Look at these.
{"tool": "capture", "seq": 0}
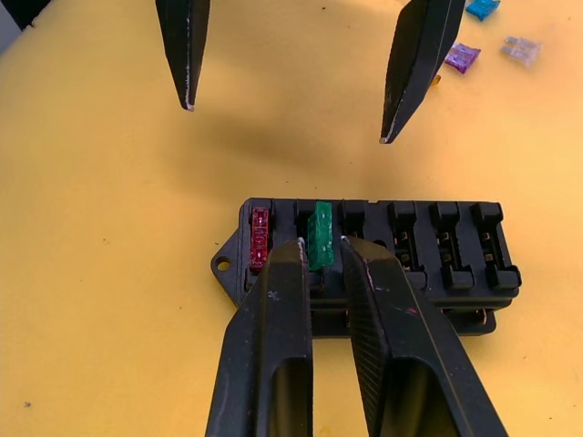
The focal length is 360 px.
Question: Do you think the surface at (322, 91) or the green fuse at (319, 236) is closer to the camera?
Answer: The green fuse at (319, 236) is closest.

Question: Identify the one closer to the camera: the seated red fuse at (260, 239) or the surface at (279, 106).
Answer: It looks like the seated red fuse at (260, 239) is nearer.

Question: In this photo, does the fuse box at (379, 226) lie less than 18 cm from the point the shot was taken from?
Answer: yes

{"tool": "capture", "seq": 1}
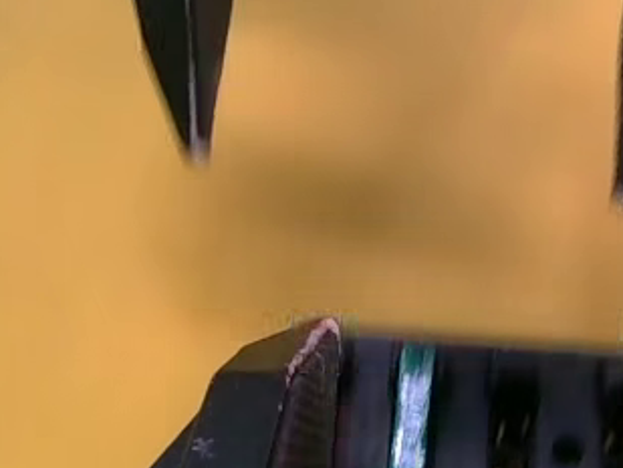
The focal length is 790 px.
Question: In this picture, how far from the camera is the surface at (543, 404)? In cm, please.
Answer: Estimated at 12.0 cm.

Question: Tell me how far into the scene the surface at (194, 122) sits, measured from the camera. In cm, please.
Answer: 13.2 cm from the camera.

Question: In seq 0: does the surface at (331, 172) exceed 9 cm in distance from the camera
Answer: yes

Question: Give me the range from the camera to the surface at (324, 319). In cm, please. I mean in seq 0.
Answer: 11.9 cm from the camera.

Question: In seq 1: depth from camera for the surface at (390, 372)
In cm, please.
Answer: The depth is 12.8 cm.

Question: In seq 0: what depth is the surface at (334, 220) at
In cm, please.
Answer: Estimated at 12.6 cm.

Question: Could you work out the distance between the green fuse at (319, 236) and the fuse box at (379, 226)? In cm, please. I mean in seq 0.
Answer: roughly 2.6 cm

